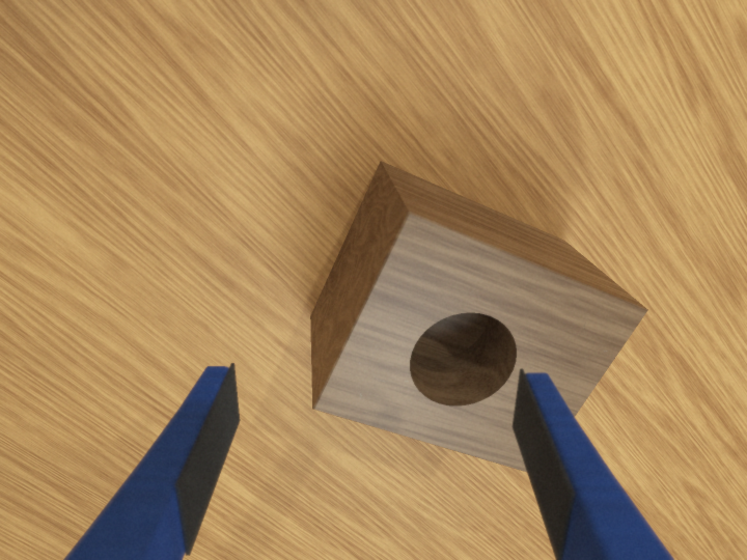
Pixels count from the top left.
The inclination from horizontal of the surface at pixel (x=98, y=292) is 0°.
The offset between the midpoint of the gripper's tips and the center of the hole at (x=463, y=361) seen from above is 4.1cm.
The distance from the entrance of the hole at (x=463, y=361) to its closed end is 3.0cm.
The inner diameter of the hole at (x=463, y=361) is 3.5cm.
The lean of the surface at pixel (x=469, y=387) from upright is 0°.
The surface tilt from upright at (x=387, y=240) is 0°.
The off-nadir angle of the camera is 25°.
